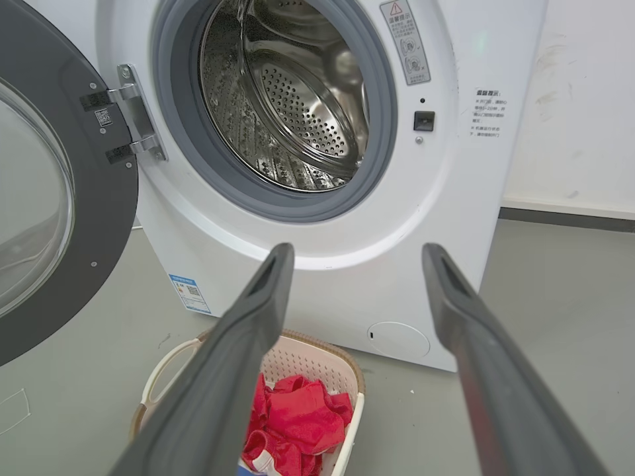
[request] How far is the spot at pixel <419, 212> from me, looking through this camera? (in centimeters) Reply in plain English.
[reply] Its depth is about 41.5 centimetres.
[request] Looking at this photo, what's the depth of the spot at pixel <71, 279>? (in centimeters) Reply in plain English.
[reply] Looks like 48.5 centimetres.
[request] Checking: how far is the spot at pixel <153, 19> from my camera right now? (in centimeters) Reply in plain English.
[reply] Around 41.5 centimetres.
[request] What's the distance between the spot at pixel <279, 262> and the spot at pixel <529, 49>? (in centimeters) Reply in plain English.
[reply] 31.1 centimetres or so.
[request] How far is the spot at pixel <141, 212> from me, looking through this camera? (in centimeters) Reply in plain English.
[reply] Estimated at 62.2 centimetres.
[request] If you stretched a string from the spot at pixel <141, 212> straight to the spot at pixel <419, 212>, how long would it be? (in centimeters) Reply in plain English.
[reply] 49.5 centimetres or so.
